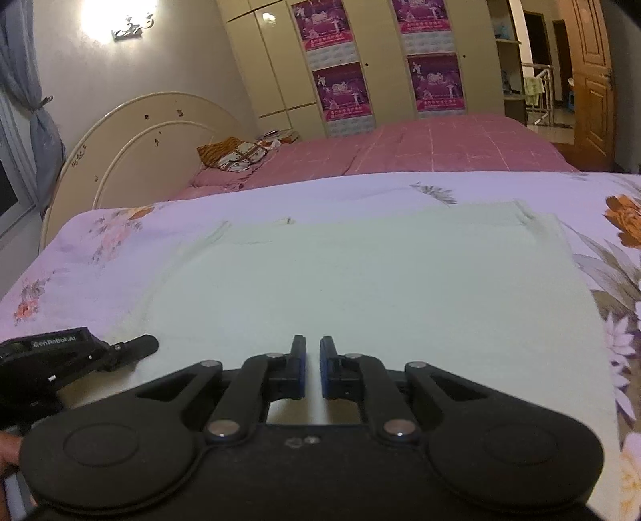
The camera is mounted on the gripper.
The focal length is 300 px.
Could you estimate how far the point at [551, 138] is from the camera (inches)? 88.8
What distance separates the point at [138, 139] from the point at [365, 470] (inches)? 65.0
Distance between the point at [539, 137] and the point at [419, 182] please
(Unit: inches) 53.7
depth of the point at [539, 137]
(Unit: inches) 41.9
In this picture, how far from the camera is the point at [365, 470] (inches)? 1.9
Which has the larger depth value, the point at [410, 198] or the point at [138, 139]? point at [138, 139]
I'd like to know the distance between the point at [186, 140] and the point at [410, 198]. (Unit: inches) 66.1
